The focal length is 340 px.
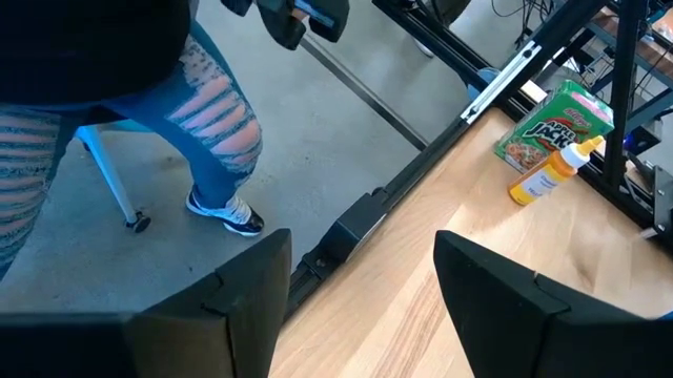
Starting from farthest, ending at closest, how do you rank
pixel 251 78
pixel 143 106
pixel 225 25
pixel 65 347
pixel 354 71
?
pixel 354 71, pixel 225 25, pixel 251 78, pixel 143 106, pixel 65 347

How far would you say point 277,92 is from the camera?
1.658 metres

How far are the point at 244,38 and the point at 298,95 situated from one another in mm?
461

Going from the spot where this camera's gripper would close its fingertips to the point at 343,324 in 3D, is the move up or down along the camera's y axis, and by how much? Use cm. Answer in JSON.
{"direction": "down", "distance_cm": 9.3}

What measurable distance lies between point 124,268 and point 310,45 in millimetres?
1527

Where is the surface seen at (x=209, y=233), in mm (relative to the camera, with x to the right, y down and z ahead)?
(-427, 157, 1168)

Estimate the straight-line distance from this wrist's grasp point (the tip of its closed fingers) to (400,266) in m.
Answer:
0.234

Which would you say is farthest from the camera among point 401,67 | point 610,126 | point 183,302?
point 401,67

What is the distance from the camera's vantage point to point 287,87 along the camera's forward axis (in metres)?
1.711

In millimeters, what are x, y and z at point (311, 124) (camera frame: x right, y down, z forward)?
(-109, -300, 1621)

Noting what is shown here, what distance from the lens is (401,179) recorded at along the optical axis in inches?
15.52

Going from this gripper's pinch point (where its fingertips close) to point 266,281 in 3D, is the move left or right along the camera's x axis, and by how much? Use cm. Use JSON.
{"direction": "left", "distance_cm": 2.6}

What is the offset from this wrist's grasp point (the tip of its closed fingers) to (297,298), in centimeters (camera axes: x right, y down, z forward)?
(-4.1, 7.0, 16.4)

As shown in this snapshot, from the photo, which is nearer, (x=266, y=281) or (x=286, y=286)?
(x=266, y=281)

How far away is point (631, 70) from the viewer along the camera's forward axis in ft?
1.490

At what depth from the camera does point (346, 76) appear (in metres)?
1.936

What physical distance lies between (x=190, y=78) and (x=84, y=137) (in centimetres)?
57.1

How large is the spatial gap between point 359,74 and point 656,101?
1.406 meters

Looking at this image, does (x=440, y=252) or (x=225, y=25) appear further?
(x=225, y=25)

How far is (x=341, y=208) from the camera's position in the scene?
4.646ft

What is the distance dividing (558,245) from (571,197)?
116 mm

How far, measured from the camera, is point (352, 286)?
301 mm

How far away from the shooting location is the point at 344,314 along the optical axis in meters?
0.283

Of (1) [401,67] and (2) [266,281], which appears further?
(1) [401,67]

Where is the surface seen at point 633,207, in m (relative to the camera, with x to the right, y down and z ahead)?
(0.467, 0.031, 0.529)

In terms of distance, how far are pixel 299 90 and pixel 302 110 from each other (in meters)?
0.139

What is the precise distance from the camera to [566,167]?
0.395 metres
